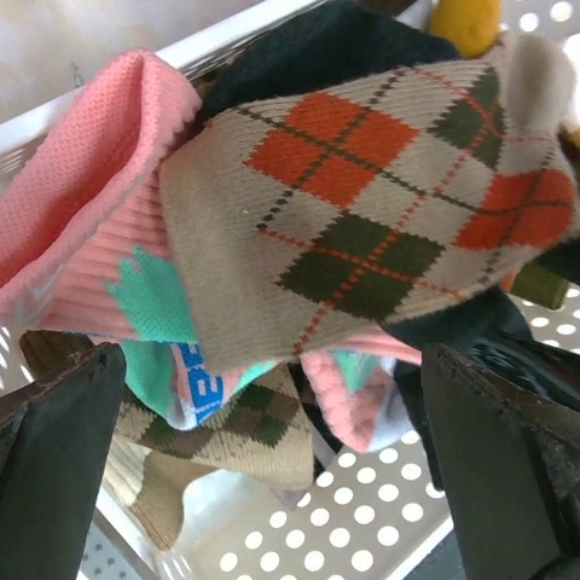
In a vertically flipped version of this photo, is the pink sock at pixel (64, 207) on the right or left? Left.
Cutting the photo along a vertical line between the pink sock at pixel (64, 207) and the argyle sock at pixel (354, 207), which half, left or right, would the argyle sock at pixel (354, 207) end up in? Right.
